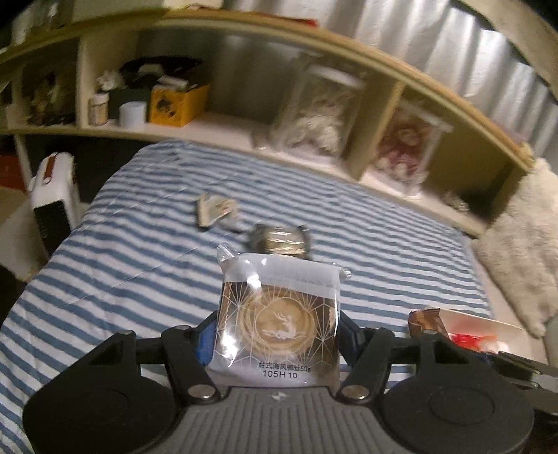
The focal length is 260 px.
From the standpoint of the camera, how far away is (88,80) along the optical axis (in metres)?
0.389

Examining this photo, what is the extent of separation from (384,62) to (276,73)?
380 millimetres

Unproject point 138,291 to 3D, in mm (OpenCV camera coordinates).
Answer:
(-150, 39, 250)

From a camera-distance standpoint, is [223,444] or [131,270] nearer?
[223,444]

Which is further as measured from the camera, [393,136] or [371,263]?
[393,136]

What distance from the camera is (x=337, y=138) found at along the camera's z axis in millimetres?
526

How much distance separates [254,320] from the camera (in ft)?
0.410

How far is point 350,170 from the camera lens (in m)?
0.560

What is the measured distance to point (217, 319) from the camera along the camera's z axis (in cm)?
12.8

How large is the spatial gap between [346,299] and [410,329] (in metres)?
0.111

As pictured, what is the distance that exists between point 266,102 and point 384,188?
430 mm

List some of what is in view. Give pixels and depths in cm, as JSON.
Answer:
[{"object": "striped bed", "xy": [140, 272], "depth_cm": 26.4}]

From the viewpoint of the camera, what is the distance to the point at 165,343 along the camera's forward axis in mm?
86

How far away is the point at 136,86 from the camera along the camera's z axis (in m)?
0.488

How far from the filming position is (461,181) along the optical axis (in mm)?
755

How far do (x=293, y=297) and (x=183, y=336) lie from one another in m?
0.058

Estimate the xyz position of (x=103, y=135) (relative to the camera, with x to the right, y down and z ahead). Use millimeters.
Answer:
(-425, -290, 480)

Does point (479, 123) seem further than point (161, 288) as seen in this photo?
Yes
